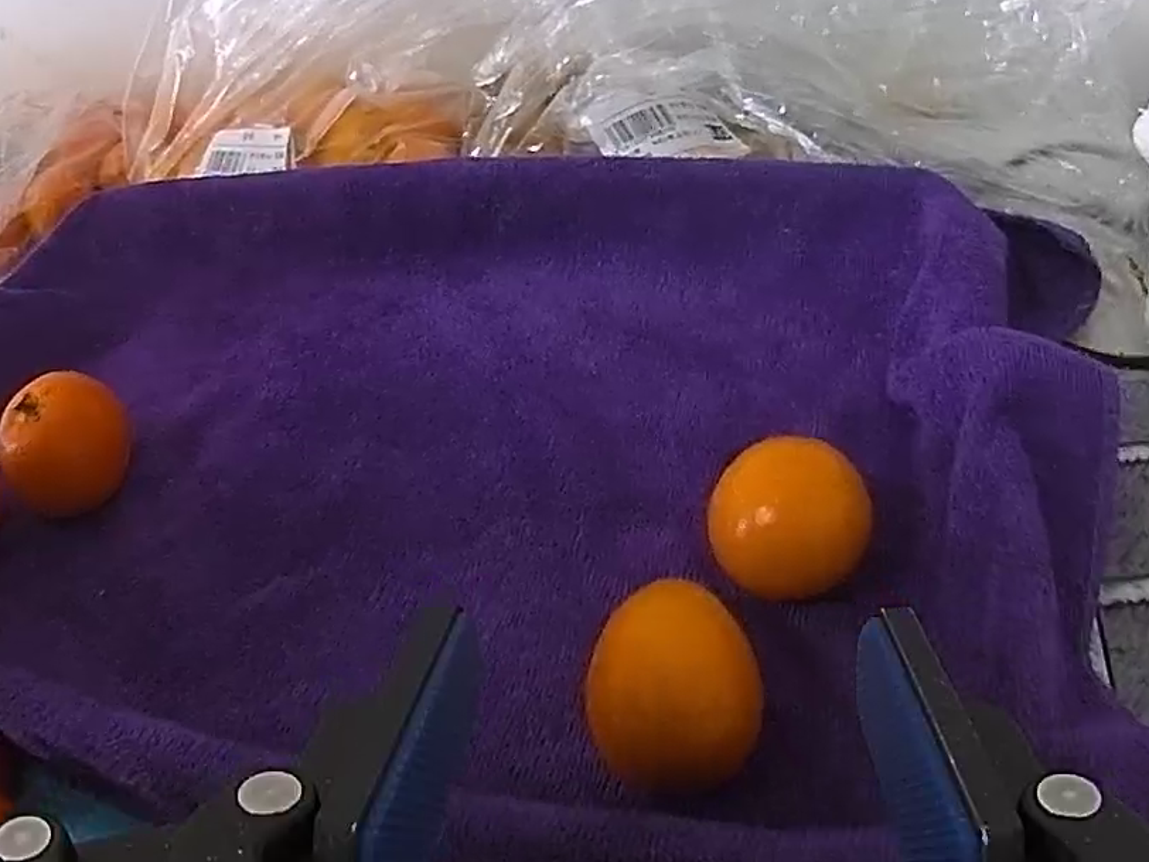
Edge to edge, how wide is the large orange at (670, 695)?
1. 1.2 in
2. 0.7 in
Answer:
1
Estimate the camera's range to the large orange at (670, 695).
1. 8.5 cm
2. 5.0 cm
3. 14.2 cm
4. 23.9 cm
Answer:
3
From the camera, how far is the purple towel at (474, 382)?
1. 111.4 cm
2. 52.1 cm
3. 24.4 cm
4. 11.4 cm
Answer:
3
